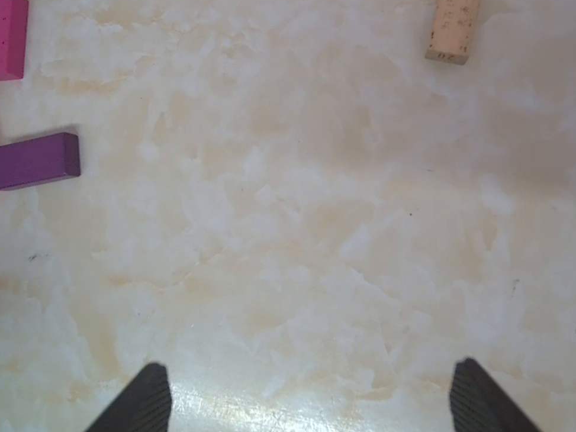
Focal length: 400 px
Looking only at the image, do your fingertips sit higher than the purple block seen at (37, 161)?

no

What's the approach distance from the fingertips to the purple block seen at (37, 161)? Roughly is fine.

18 centimeters

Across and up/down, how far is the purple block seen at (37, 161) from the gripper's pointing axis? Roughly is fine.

19 centimeters to the left / 4 centimeters down

